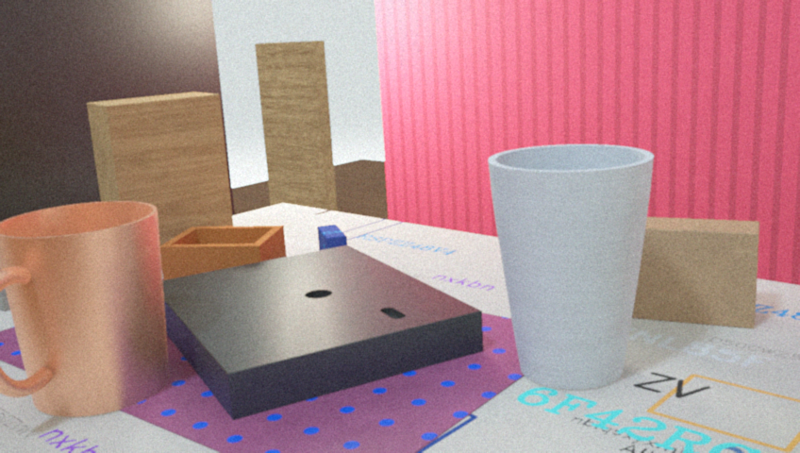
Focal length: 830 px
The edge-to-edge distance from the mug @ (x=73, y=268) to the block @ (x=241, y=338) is 0.014m.
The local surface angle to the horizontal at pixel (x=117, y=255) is 87°.
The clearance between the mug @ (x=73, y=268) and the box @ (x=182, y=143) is 0.213m.
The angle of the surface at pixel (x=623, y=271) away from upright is 7°.
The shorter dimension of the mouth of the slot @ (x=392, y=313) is 0.010m.
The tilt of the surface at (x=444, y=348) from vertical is 0°.
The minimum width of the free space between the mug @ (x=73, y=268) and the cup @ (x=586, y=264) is 0.210m.
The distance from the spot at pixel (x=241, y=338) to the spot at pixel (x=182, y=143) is 0.326m.
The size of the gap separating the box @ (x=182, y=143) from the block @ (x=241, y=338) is 0.136m.
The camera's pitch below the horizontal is 14°.
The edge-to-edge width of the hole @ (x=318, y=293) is 0.021m.
